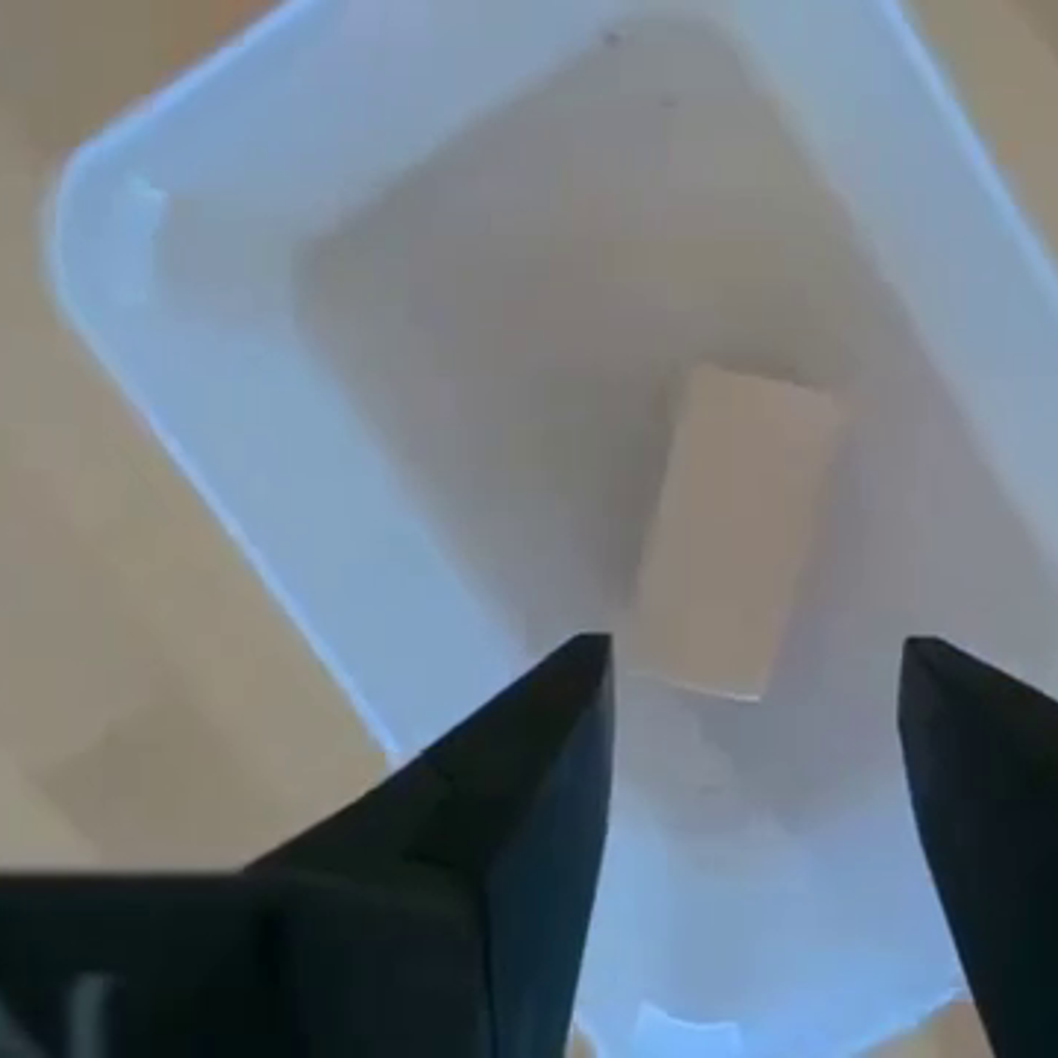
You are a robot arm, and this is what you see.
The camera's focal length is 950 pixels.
[INFO] length estimate for the tan block at (733,530): 0.063 m
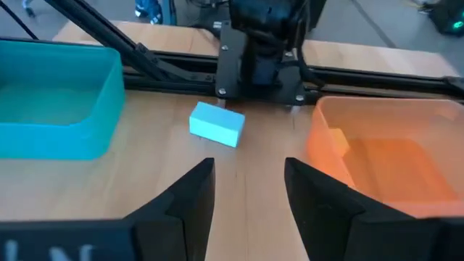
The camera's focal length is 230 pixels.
[INFO] length estimate for the mint block at (216,123): 0.065 m
